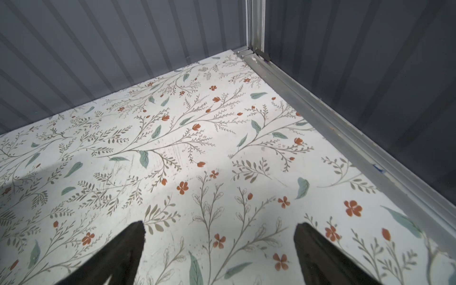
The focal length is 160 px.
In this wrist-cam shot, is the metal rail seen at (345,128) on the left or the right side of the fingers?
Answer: right
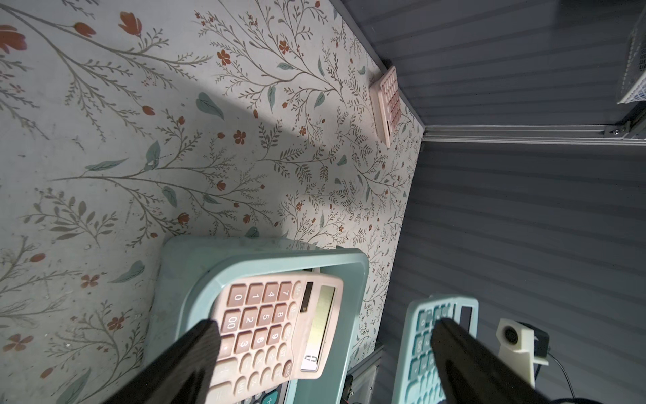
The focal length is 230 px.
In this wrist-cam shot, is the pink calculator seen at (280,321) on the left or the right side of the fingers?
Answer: left
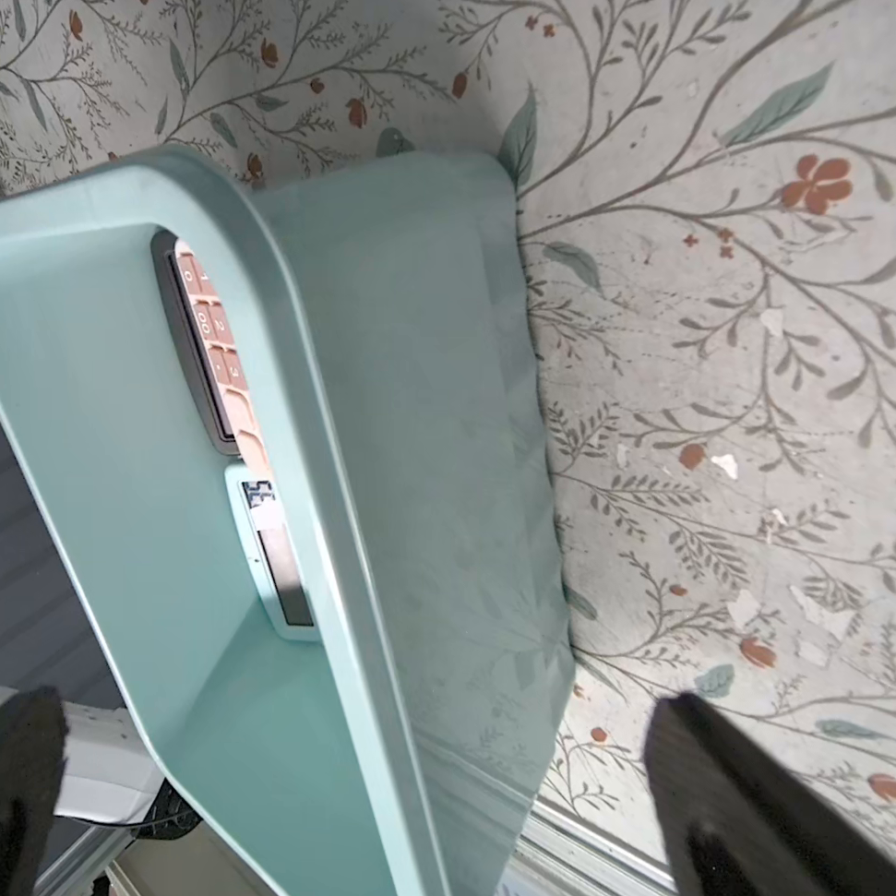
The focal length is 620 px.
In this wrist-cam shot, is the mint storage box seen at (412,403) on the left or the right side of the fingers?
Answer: right
